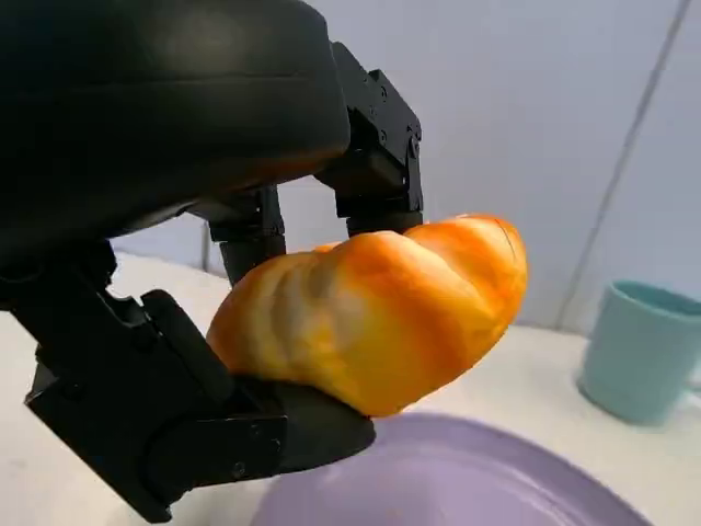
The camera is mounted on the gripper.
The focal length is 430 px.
Tell me the distance from the viewpoint to the spot at (651, 19). (Unit: metres) Number only.
0.335
At what distance from the camera does the spot at (592, 386) appear, in metres? Number only.
0.347
what depth is the spot at (496, 39) at
(Unit: metres) Number only.
0.358
